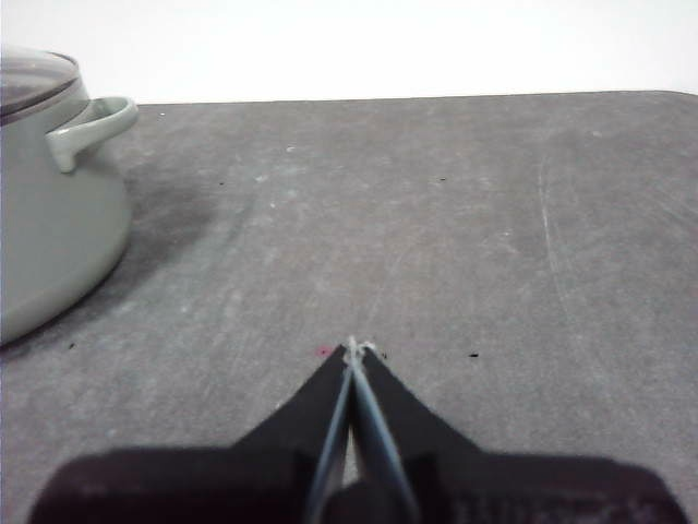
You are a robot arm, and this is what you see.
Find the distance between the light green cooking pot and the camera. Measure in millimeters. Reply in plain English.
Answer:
In this image, the depth of the light green cooking pot is roughly 296 millimetres.
